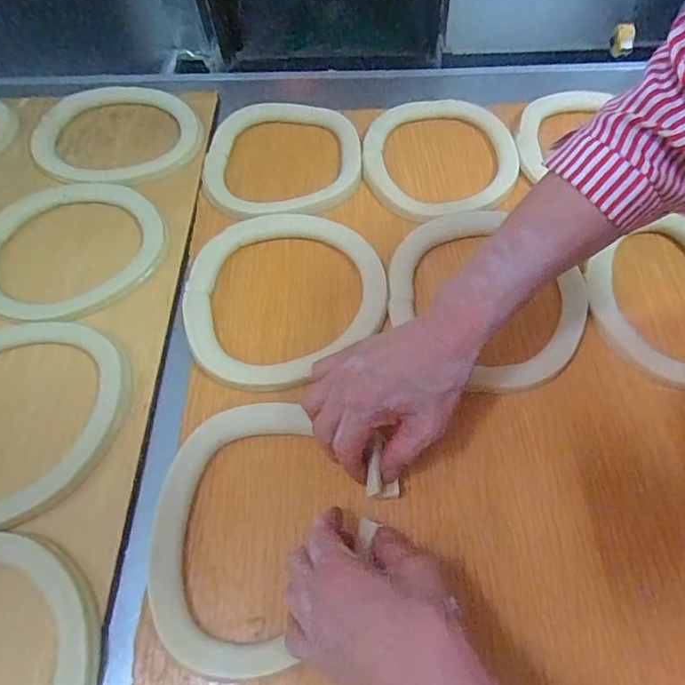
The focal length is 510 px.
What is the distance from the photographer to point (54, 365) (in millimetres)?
450

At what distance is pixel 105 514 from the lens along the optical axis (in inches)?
15.44

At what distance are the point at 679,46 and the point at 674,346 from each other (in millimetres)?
239

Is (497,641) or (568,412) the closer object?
(497,641)

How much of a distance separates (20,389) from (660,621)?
0.505m

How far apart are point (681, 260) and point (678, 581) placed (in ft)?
0.922

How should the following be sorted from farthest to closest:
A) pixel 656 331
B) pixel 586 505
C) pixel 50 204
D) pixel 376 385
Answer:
pixel 50 204, pixel 656 331, pixel 586 505, pixel 376 385

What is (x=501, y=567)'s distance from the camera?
0.355 meters

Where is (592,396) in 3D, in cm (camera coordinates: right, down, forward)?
(20.4, 4.4, 40.3)

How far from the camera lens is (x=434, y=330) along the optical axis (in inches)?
13.12

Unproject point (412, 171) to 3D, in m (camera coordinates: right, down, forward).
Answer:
(0.079, -0.190, 0.555)

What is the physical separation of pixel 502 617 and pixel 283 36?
2167 millimetres

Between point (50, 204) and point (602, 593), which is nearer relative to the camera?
point (602, 593)

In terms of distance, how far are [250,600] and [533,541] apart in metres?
0.199

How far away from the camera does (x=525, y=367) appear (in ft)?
1.358

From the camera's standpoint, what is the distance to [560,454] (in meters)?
0.386

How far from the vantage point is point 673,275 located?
449 mm

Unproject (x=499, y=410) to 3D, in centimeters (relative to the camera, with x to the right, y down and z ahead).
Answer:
(12.6, 5.3, 40.1)

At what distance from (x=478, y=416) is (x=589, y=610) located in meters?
0.147

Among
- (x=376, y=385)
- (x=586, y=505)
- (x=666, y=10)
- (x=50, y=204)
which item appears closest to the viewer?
(x=376, y=385)

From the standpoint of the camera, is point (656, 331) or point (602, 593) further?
point (656, 331)

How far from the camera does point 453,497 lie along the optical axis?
37.7cm

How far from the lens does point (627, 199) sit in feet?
0.984
